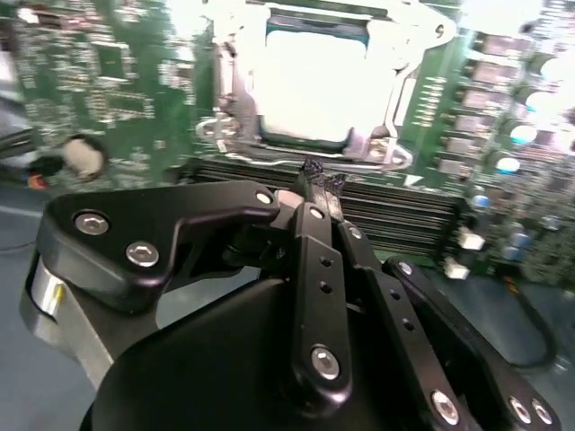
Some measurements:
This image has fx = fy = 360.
| range to pixel (x=303, y=193) | 14.2 cm. |
| pixel (x=455, y=264) depth value | 18.1 cm. |
| can see the thin metal lever | YES. |
